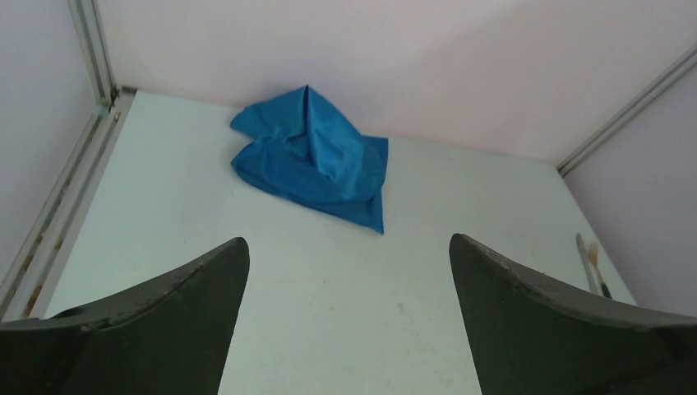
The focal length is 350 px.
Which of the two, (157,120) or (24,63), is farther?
(157,120)

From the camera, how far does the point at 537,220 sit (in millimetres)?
862

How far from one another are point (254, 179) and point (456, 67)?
0.483 metres

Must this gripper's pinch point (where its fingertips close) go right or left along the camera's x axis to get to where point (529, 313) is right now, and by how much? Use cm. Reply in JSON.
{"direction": "right", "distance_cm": 4.4}

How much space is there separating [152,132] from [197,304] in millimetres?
662

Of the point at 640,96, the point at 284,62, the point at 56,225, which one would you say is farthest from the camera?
the point at 640,96

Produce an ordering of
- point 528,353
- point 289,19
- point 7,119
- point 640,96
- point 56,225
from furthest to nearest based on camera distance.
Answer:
1. point 640,96
2. point 289,19
3. point 56,225
4. point 7,119
5. point 528,353

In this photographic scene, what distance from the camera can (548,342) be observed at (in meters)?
0.075

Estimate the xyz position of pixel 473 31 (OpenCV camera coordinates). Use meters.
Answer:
(0.242, -0.330, 0.691)

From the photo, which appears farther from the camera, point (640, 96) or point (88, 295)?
point (640, 96)

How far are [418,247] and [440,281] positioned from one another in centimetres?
7.5

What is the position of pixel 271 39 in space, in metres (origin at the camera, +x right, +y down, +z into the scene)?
(-0.148, -0.301, 0.664)

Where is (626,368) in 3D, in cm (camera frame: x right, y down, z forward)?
(4.4, 2.7, 5.6)

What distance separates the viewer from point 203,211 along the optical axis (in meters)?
0.594

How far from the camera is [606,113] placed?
0.908 meters

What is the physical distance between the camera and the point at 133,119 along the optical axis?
660mm

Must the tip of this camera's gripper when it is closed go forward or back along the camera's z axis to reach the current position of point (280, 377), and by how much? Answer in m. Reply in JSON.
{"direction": "forward", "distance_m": 0.333}

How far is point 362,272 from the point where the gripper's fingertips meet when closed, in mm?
485

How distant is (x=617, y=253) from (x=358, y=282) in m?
0.723

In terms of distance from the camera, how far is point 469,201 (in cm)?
82.4

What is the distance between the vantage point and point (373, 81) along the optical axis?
2.490ft

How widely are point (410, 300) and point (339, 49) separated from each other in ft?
1.619

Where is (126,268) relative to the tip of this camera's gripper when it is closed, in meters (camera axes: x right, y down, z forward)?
(-0.319, 0.081, 0.352)

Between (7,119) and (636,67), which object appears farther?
(636,67)

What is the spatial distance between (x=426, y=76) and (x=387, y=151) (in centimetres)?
18.2

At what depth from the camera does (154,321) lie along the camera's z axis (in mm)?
80

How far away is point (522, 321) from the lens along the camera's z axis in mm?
86
